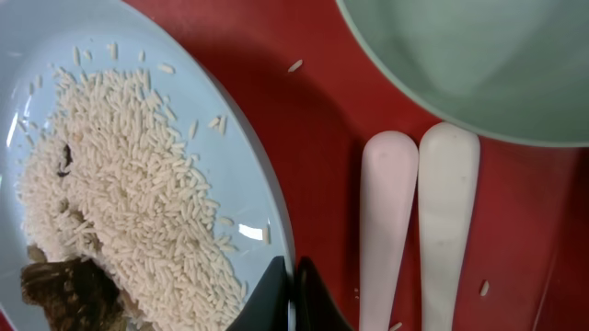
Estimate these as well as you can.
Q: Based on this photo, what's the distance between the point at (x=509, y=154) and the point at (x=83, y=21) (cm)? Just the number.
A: 18.3
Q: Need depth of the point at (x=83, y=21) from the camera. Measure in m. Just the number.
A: 0.123
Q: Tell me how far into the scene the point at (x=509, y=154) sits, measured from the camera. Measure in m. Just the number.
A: 0.120
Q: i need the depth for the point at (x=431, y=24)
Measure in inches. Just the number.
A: 4.5
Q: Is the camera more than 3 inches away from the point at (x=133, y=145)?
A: Yep
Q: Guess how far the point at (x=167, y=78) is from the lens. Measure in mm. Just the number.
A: 124
